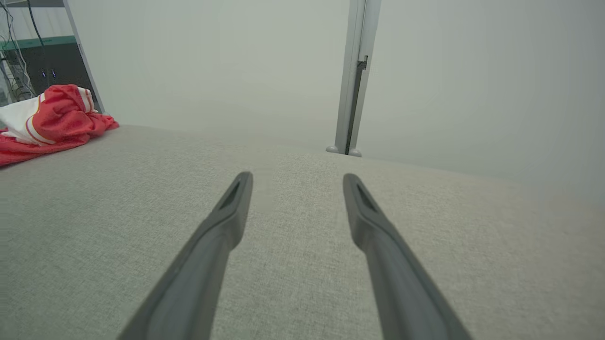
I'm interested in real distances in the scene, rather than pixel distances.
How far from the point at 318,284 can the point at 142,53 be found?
93.4 cm

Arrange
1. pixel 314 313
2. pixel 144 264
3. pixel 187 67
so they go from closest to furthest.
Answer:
pixel 314 313
pixel 144 264
pixel 187 67

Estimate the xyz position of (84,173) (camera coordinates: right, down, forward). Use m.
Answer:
(-0.313, 0.010, 0.321)

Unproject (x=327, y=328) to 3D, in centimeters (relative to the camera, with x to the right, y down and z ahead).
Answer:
(1.8, 11.5, 16.1)

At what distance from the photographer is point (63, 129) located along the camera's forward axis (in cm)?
38.2

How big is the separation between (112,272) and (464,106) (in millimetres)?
717

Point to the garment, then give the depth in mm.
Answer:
(47, 123), 364 mm

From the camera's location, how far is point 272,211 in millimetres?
261

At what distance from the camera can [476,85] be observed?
533 mm

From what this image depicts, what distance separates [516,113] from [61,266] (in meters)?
0.83

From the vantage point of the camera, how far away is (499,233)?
248mm

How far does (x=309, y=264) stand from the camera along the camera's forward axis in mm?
204

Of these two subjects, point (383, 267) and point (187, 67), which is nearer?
point (383, 267)

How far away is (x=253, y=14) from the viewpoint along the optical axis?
1.993ft

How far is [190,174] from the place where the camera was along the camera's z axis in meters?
0.33

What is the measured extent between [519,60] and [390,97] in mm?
280

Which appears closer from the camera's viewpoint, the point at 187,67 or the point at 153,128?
the point at 153,128

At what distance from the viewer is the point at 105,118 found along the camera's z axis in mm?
499
